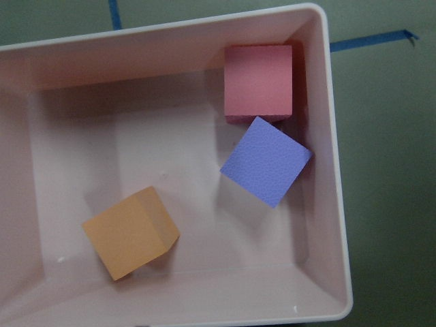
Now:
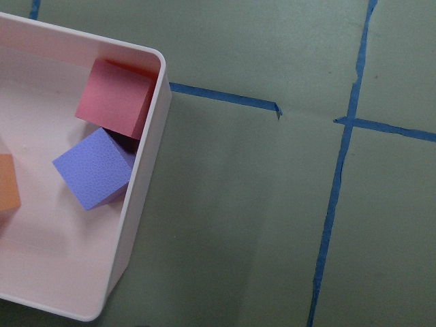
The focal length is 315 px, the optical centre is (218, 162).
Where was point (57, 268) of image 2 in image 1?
[249, 282]
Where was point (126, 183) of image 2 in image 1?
[307, 163]
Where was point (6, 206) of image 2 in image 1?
[173, 238]
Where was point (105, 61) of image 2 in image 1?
[233, 46]
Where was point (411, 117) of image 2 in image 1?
out of view
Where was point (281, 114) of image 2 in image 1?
[417, 38]
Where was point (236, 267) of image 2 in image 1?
[427, 216]
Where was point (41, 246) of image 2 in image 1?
[217, 267]
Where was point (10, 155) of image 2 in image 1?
[152, 187]
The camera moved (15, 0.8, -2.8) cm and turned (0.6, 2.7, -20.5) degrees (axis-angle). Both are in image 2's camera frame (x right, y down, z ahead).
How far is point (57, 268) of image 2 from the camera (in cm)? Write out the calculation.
Match in image 1: (249, 282)
Lens distortion: small
With the camera's turn undone = (249, 282) rotated by (-0.6, -2.7, 20.5) degrees = (190, 286)
Disparity in x = 190 - 57 = 133 px
Pixels from centre = 190 - 218 = -28 px
Depth = (focal length * move right - pixels from centre * move ahead) / disparity = (315 * 15 - (-28) * (-2.8)) / 133 = (4725 - 78.4) / 133 = 4646.6 / 133 = 34.9 cm
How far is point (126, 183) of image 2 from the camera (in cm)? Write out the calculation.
Match in image 1: (307, 163)
Lens distortion: small
With the camera's turn undone = (307, 163) rotated by (-0.6, -2.7, 20.5) degrees = (285, 194)
Disparity in x = 285 - 126 = 159 px
Pixels from centre = 285 - 218 = 67 px
Depth = (focal length * move right - pixels from centre * move ahead) / disparity = (315 * 15 - 67 * (-2.8)) / 159 = (4725 - (-187.6)) / 159 = 4912.6 / 159 = 30.9 cm
